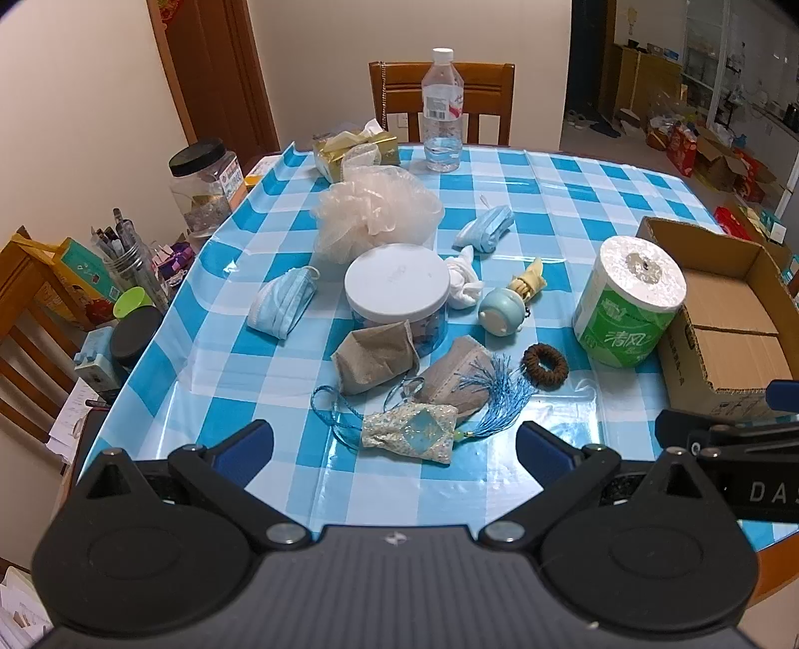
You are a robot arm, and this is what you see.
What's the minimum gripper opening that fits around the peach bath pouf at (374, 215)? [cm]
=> 13.0
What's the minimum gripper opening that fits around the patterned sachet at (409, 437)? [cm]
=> 4.7
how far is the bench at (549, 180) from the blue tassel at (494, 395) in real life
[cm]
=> 45.2
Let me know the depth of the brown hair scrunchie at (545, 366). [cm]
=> 35.5
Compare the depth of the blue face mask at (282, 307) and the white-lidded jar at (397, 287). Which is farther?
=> blue face mask
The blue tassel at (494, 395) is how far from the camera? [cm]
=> 33.8
